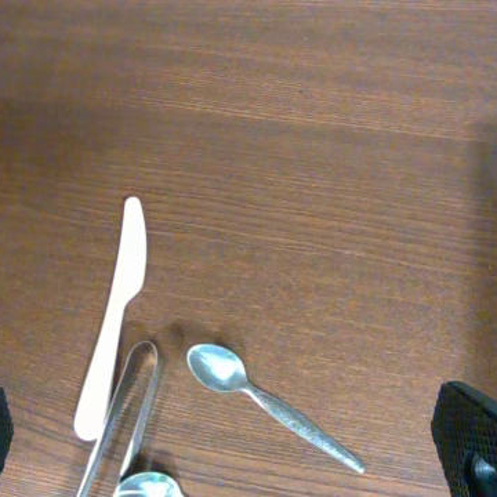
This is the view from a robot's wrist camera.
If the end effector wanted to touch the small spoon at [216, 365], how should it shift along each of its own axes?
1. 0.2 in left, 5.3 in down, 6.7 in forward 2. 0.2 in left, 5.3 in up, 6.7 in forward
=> 1.
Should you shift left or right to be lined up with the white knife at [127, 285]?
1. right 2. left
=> 2.
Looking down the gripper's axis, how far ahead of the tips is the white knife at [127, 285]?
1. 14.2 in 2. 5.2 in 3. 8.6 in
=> 3.
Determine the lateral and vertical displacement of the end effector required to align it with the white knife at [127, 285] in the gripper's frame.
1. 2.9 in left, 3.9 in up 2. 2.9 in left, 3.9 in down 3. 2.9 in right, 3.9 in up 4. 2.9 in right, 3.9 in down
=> 2.
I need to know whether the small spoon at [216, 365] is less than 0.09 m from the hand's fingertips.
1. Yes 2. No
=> 2.
